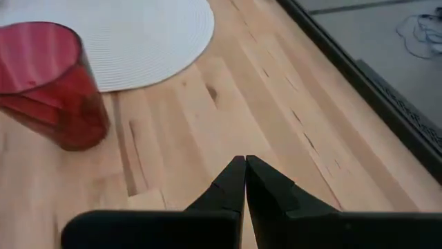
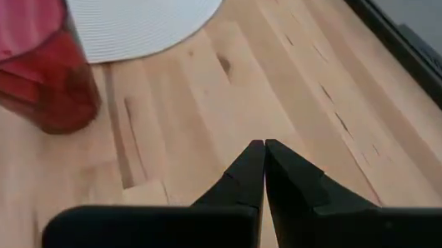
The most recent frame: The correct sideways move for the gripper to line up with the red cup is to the left.
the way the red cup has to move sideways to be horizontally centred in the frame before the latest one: right.
